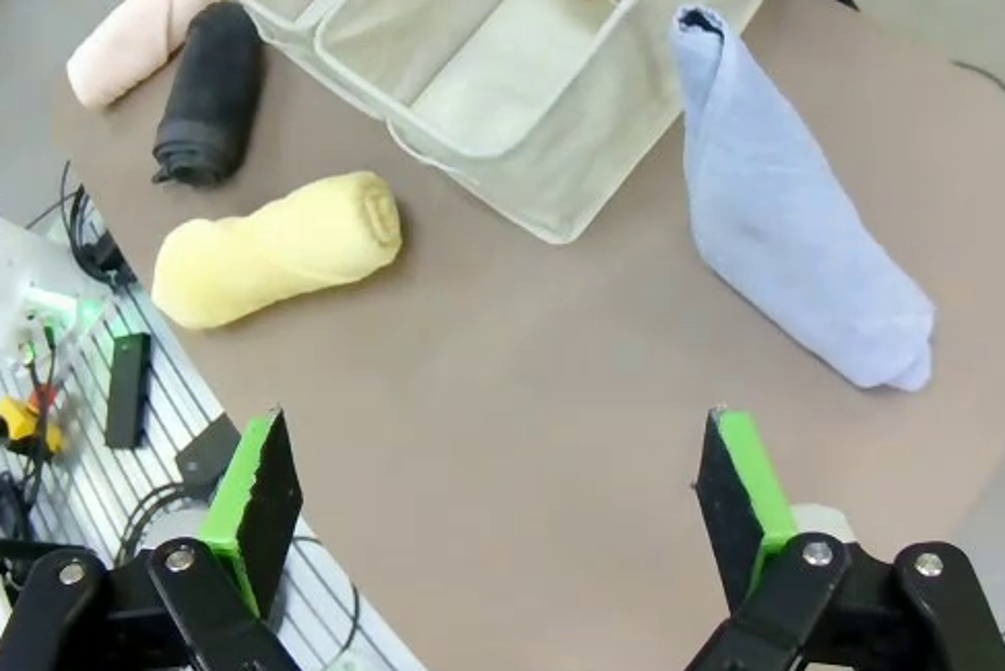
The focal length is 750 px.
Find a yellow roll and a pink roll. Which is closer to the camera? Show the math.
Yellow roll: at (327, 236), depth ≈ 56.6 cm
Pink roll: at (143, 29), depth ≈ 81.8 cm
Comparison: 56.6 < 81.8
Closer: yellow roll
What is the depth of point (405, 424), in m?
0.557
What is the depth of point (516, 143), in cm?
44.7
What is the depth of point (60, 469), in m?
0.884
